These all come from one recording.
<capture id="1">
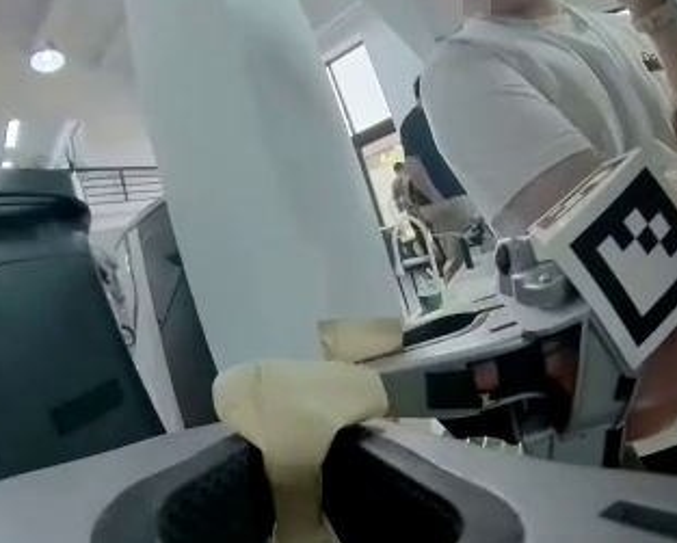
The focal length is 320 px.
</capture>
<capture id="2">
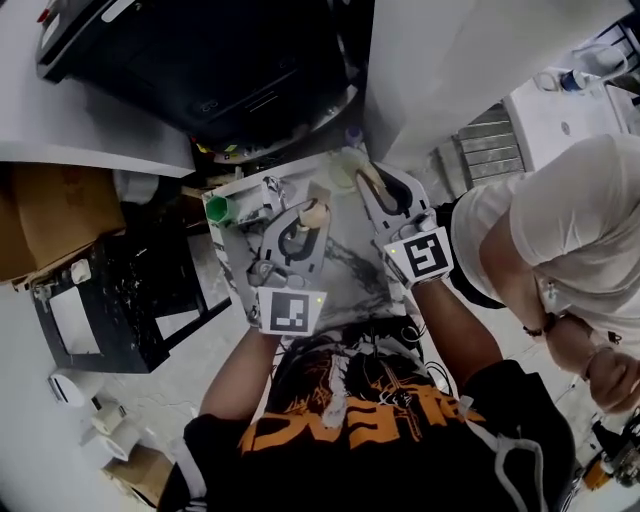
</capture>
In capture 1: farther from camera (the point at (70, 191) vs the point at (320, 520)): The point at (70, 191).
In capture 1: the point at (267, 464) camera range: 8.6 centimeters.
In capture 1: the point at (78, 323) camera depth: 37.6 centimeters.
